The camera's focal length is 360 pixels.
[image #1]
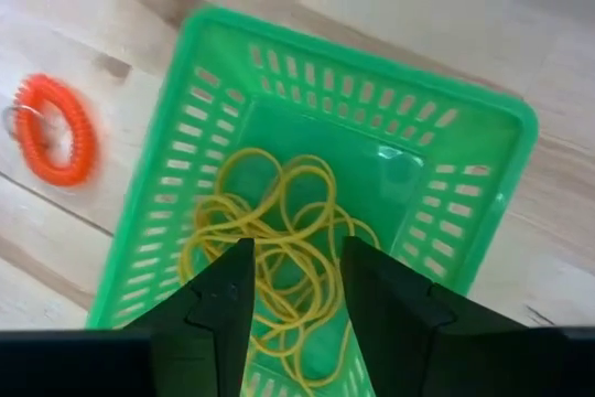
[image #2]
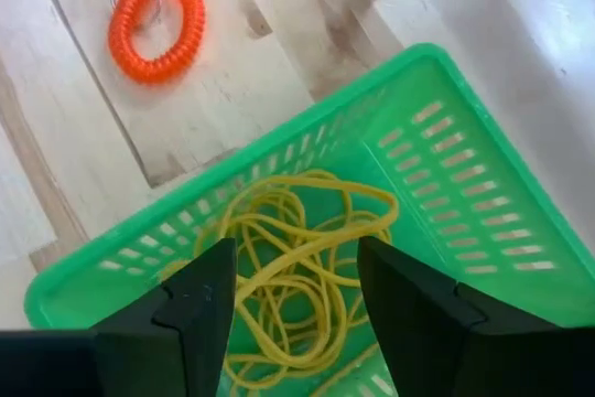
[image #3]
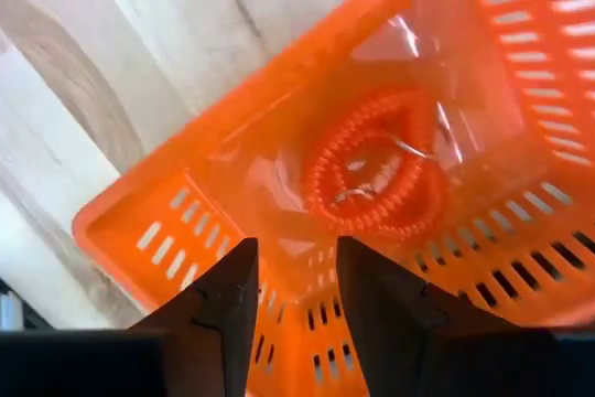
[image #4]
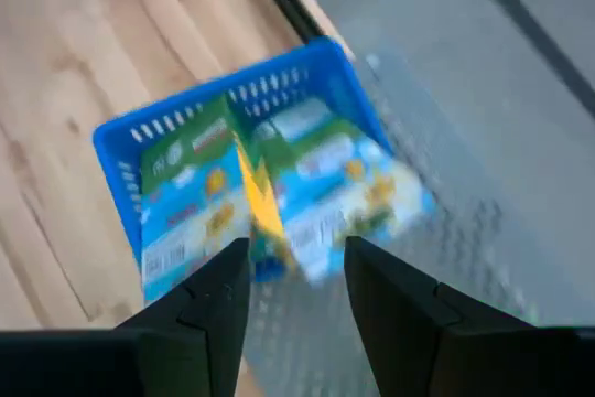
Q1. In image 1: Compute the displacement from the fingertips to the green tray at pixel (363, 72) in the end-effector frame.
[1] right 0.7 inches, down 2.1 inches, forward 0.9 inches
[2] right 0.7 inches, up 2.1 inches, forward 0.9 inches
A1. 2

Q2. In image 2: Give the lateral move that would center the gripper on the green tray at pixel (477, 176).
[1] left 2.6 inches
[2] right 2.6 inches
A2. 2

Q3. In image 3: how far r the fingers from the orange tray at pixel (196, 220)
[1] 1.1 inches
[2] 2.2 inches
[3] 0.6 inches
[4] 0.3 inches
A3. 2

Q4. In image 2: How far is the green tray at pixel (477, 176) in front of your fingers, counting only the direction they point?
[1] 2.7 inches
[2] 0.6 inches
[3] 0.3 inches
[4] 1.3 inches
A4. 4

